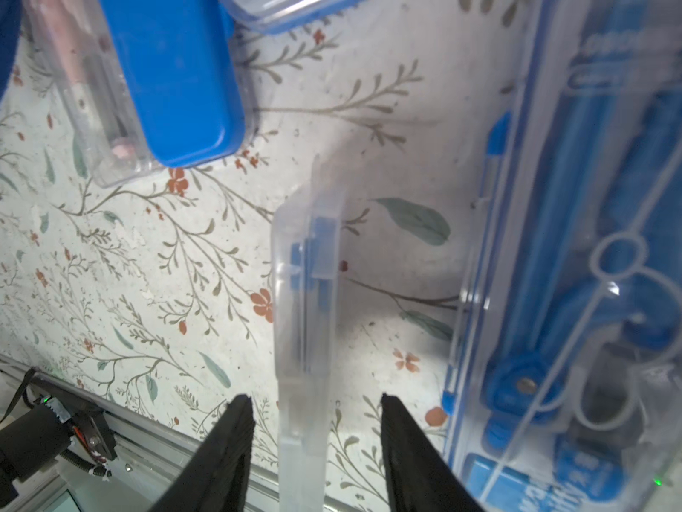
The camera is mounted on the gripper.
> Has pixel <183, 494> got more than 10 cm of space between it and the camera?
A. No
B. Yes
A
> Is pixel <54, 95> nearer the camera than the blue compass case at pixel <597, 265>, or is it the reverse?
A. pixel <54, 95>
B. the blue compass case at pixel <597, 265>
B
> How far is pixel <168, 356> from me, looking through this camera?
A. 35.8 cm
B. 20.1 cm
B
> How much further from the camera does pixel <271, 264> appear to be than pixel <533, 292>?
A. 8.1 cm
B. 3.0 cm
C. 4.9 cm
C
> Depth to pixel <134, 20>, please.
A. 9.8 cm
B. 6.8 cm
A
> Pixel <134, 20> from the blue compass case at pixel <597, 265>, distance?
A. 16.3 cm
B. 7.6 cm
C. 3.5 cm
A
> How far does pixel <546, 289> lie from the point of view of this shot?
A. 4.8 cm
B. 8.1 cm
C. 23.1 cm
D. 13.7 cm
B
